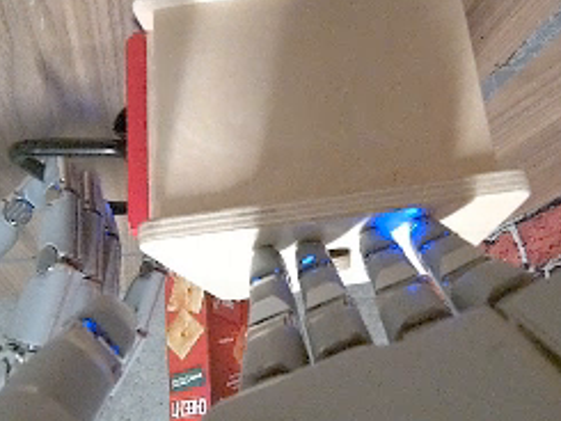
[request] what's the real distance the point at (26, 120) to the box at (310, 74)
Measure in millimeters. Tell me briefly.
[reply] approx 214 millimeters
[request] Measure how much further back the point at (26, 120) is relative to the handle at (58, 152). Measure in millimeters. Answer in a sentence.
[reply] The point at (26, 120) sits 69 millimeters further back.
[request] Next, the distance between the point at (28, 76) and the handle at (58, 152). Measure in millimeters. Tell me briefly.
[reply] About 55 millimeters.
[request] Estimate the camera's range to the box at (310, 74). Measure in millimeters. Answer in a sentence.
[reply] It's roughly 197 millimeters from the lens.
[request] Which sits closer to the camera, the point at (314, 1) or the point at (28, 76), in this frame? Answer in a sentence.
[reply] It looks like the point at (314, 1) is nearer.
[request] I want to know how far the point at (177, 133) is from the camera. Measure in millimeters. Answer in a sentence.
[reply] That's 194 millimeters.
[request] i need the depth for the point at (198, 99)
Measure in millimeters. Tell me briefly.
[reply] Approximately 198 millimeters.
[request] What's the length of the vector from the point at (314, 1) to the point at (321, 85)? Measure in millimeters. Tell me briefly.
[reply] ~38 millimeters
